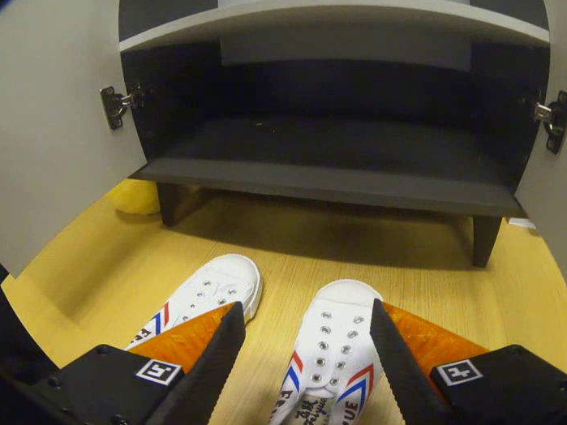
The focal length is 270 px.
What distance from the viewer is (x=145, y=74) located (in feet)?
0.895

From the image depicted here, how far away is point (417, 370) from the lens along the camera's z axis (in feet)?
0.229

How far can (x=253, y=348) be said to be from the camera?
22.2 centimetres

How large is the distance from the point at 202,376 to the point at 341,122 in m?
0.418

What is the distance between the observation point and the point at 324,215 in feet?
1.242

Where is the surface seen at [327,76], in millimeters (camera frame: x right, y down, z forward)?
(71, -267, 390)

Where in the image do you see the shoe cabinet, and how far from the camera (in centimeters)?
(324,168), 26.6 centimeters

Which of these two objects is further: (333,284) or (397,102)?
(397,102)

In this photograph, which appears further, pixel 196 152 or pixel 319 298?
pixel 196 152

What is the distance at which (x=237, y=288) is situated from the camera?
0.246m

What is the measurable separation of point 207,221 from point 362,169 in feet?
0.811

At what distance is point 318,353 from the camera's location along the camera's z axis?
181 mm

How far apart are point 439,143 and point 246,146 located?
266mm

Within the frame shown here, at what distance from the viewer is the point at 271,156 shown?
0.301m

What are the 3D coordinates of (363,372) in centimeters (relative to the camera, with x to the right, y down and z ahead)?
(5.7, 14.2, 15.8)

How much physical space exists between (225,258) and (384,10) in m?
0.317

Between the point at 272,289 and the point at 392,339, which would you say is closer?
the point at 392,339

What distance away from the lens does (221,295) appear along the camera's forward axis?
23.7 centimetres
